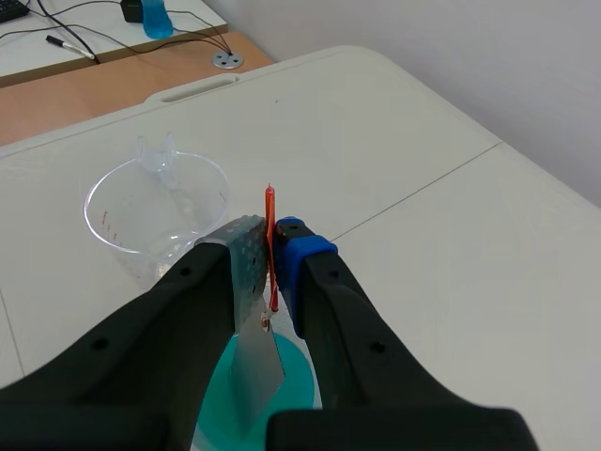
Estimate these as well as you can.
Between point x=500, y=225 and the blue solution at x=219, y=399, what's the distance? -> 32.9 cm
Distance of the blue solution at x=219, y=399 from the lens? -> 22.9 cm
Along the viewing direction, how far away is point x=493, y=225? -> 39.3 cm
Which is nearer to us in this shot, point x=76, y=297 or point x=244, y=149? -> point x=76, y=297
Is the distance from the camera to point x=391, y=205 smaller than the distance from the camera to point x=363, y=132? (Y/N) -> Y
What's the range from the camera to point x=480, y=193? -> 41.9 cm
If you measured straight from point x=480, y=193 to point x=493, y=225 with a ruler, what would you get? -> 4.5 cm
Point x=500, y=225: less than 100 cm from camera? (Y/N) -> Y
